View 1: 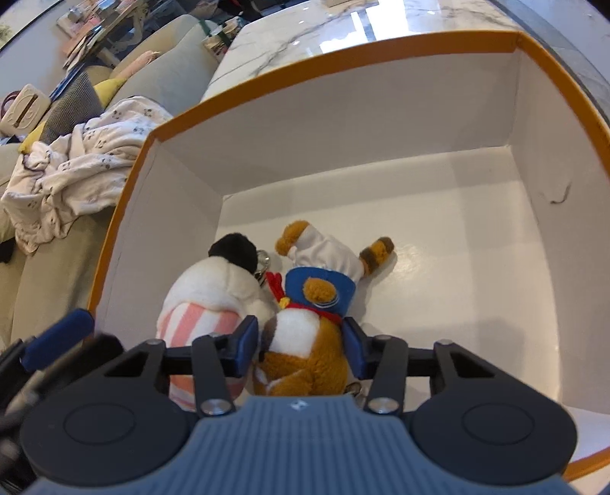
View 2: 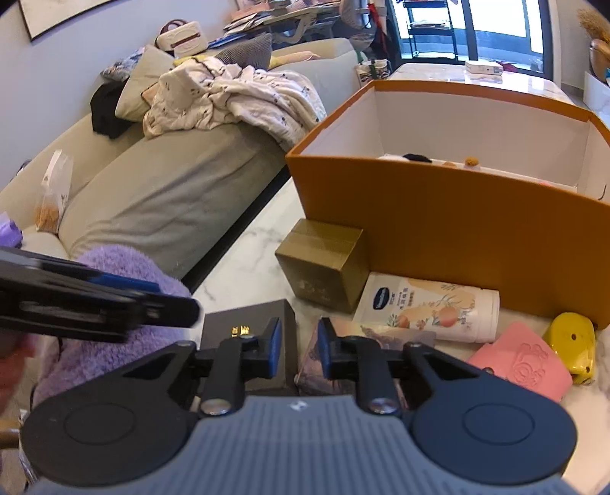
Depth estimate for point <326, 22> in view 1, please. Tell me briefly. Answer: Maybe 0.400 m.
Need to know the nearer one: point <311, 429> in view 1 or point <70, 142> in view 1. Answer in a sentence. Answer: The nearer one is point <311, 429> in view 1.
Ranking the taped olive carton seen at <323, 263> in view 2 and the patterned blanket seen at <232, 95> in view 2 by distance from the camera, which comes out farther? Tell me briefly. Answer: Farther: the patterned blanket
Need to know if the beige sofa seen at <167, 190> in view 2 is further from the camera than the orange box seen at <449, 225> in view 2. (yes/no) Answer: Yes
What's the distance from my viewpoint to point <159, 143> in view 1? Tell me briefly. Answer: 0.211 m.
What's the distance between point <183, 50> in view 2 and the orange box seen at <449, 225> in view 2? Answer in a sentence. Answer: That's roughly 1.729 m.
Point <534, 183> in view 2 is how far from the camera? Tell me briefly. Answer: Depth: 0.112 m.
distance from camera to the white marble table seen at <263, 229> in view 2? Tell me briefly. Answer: 0.342 m or so.
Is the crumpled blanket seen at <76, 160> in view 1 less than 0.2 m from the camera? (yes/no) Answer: No
